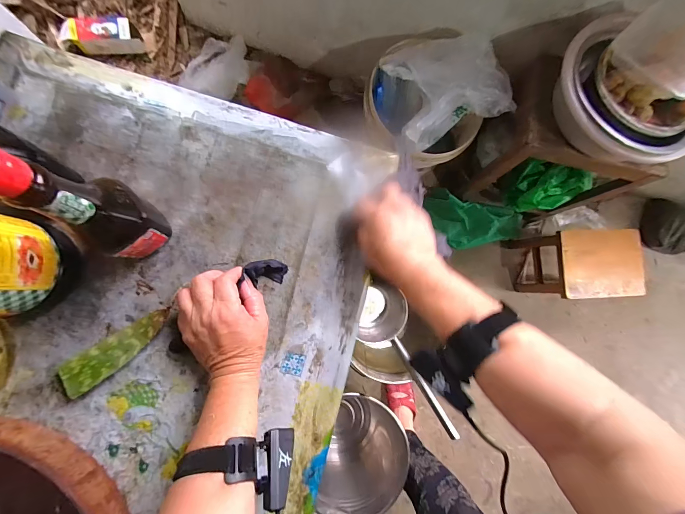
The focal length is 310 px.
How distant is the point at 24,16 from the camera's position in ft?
3.39

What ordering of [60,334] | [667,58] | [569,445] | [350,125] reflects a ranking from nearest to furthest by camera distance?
[569,445], [60,334], [667,58], [350,125]

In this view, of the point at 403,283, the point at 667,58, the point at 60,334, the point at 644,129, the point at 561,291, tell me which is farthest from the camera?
the point at 561,291

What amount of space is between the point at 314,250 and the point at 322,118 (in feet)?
3.20

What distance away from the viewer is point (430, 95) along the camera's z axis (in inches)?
30.10

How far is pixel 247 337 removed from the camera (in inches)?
13.51

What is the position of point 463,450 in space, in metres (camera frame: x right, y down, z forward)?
(0.429, 0.686, 1.091)

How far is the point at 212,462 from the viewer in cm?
27.3

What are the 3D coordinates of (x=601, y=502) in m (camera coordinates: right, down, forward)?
(0.164, 0.155, 0.194)

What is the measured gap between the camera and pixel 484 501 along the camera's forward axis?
107.8cm

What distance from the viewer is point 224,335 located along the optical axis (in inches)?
13.13

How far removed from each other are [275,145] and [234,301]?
0.22 m

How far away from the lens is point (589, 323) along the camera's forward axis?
1.28 meters

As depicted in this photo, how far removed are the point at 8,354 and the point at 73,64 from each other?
1.252 ft

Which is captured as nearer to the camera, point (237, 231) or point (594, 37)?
point (237, 231)

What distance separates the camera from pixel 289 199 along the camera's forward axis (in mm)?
415

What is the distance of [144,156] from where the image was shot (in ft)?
1.34

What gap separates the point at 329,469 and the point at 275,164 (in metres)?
0.88

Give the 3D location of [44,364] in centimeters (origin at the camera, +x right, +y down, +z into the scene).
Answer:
(-35.6, 12.8, 36.7)

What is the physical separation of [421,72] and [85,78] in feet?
2.26

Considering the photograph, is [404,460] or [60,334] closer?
[60,334]

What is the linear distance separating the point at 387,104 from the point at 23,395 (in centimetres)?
89.2

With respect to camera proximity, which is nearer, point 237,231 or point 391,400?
point 237,231
